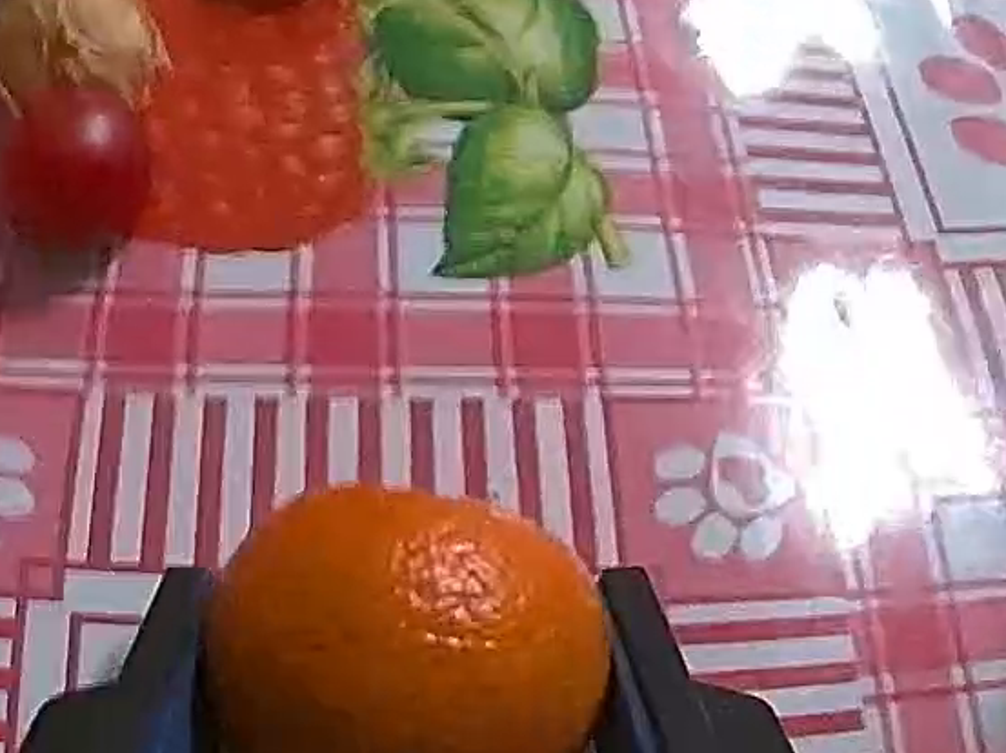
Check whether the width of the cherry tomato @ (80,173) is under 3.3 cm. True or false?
true

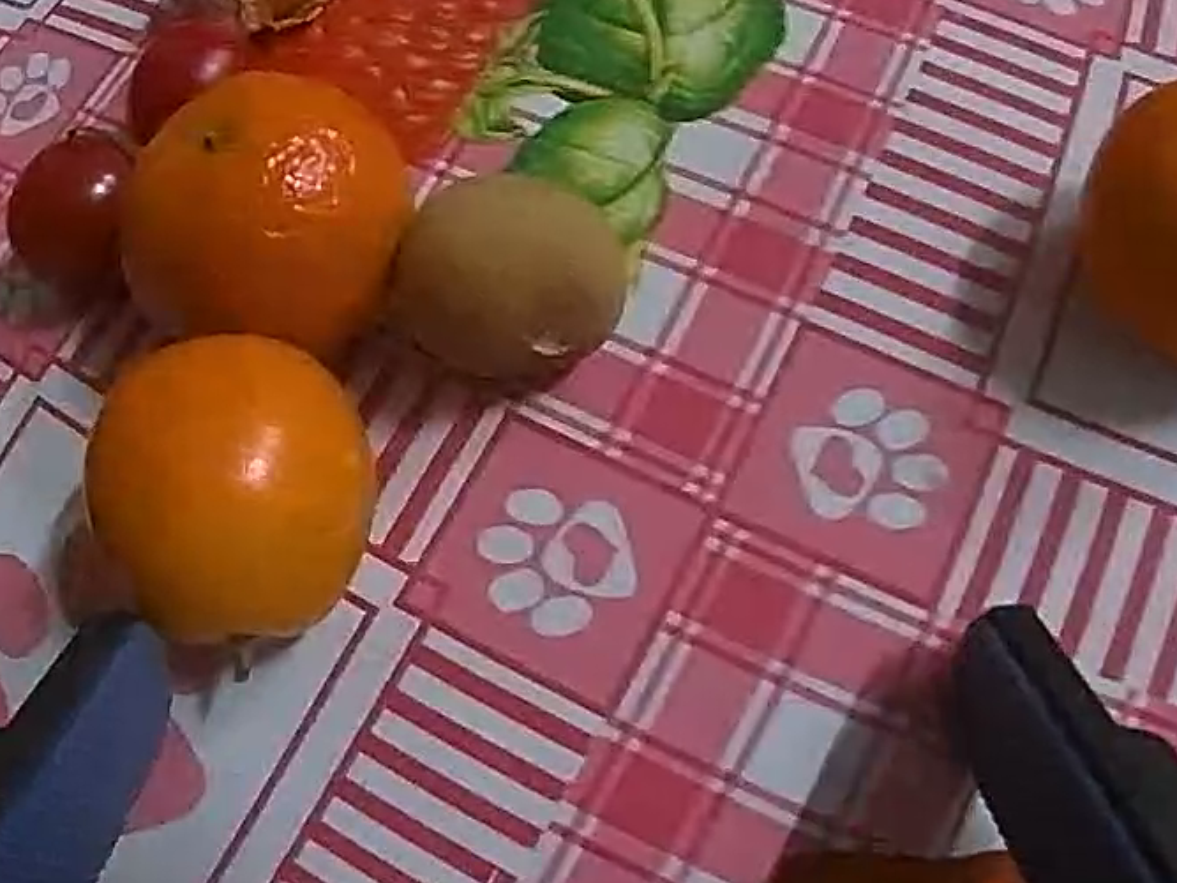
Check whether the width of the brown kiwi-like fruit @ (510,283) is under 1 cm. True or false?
false

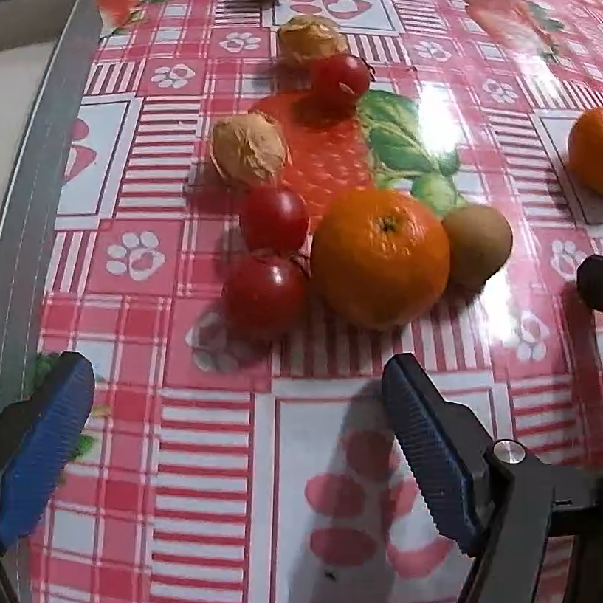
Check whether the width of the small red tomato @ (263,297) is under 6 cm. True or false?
true

